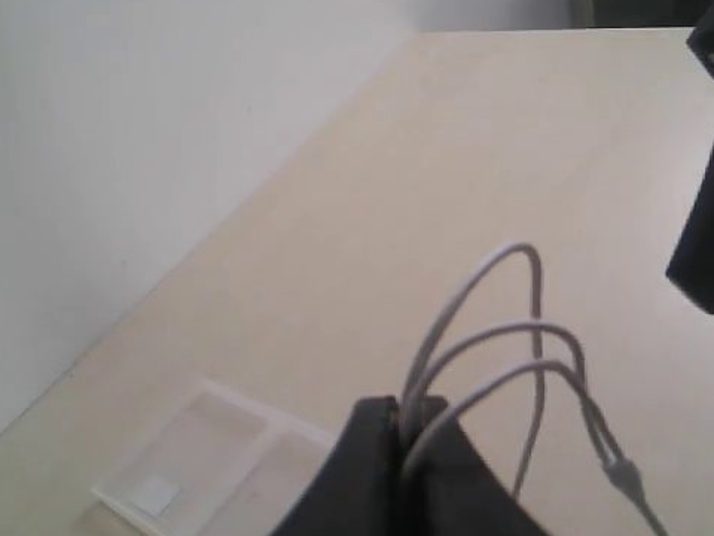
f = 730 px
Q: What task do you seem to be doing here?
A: Possibly handling a cable
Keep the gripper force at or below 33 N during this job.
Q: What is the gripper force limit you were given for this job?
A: 33 N
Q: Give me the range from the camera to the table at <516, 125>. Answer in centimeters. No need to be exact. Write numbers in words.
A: seventy-seven centimetres
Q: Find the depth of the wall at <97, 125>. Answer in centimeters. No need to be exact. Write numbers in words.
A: sixty-five centimetres
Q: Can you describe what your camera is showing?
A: A looped pale cable rises near a dark gripper, with a beige surface, a shallow pale divided tray and a whitish wall behind it.
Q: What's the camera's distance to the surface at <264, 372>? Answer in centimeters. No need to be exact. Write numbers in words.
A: sixty centimetres
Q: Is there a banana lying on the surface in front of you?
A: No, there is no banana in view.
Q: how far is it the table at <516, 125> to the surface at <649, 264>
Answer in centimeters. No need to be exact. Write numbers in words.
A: twenty-six centimetres
